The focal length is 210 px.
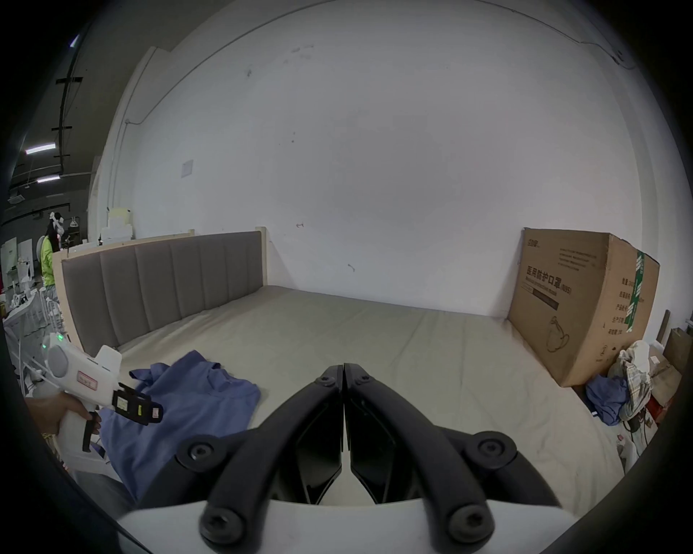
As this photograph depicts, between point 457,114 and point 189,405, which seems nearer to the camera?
point 189,405

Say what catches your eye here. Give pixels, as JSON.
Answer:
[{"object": "large cardboard box", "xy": [585, 298]}]

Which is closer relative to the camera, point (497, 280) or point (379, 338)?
point (379, 338)

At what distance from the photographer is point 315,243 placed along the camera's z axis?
3.851 ft

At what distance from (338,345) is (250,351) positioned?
29.2 cm

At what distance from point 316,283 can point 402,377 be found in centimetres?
82.9

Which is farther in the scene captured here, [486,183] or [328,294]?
[328,294]

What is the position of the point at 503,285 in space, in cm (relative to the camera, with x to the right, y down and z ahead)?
(84.0, 4.2, 89.3)

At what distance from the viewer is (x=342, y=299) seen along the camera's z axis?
112.6 cm

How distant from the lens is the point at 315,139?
3.378ft

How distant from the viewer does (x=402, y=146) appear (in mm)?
903

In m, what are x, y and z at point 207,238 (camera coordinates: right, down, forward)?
(-0.679, -0.190, 0.841)

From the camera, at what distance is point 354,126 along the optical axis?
948 mm

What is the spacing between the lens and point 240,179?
1.246 metres

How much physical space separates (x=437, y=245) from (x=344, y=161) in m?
0.672

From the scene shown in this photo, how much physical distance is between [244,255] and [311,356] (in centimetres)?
79.4

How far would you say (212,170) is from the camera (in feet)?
4.301

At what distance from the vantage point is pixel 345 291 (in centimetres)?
117.8
